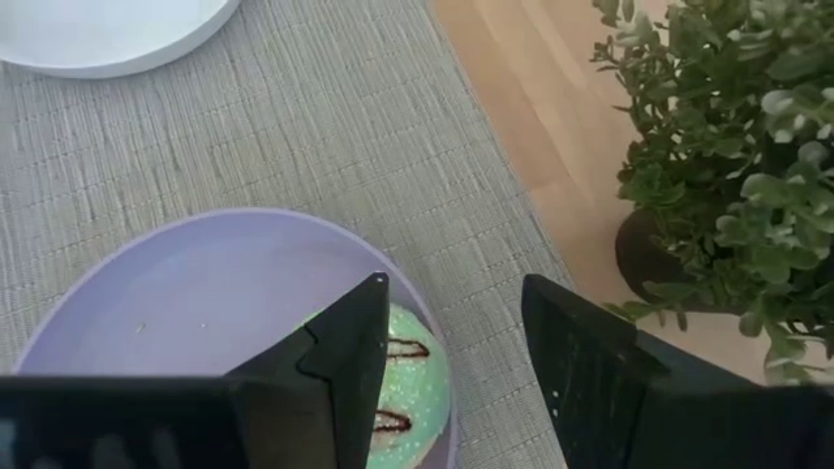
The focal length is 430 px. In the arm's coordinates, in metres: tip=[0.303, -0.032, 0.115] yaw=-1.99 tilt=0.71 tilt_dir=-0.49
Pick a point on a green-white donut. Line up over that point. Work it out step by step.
Green-white donut: pixel (411, 379)
Going straight down, the gripper lands at: (428, 344)
Error right in the picture ≈ -0.007 m
Error up in the picture ≈ -0.015 m
Picture right, in the arm's axes = (cos(yaw), sin(yaw)) = (cos(-1.99), sin(-1.99)) = (-0.407, -0.913)
Picture up, in the arm's axes = (-sin(yaw), cos(yaw)) = (0.913, -0.407)
Move = error right · picture right + error up · picture up = -0.007 · (-0.407, -0.913) + (-0.015) · (0.913, -0.407) = (-0.011, 0.012) m
Target = tip + move = (0.303, -0.032) + (-0.011, 0.012) = (0.292, -0.020) m
Length of the move = √((-0.011)² + 0.012²) = 0.016 m
Lined up to begin with (within 0.02 m)? 0.016 < 0.02, so yes
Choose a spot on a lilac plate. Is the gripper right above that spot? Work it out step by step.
Lilac plate: pixel (197, 300)
Going straight down, the gripper lands at: (428, 344)
Error right in the picture ≈ -0.118 m
Error up in the picture ≈ 0.024 m
Picture right, in the arm's axes = (cos(yaw), sin(yaw)) = (cos(-1.99), sin(-1.99)) = (-0.407, -0.913)
Picture up, in the arm's axes = (-sin(yaw), cos(yaw)) = (0.913, -0.407)
Move = error right · picture right + error up · picture up = -0.118 · (-0.407, -0.913) + 0.024 · (0.913, -0.407) = (0.070, 0.098) m
Target = tip + move = (0.303, -0.032) + (0.070, 0.098) = (0.373, 0.066) m
Length of the move = √(0.070² + 0.098²) = 0.120 m
Lined up (within 0.02 m)? 0.120 ≥ 0.02, so no
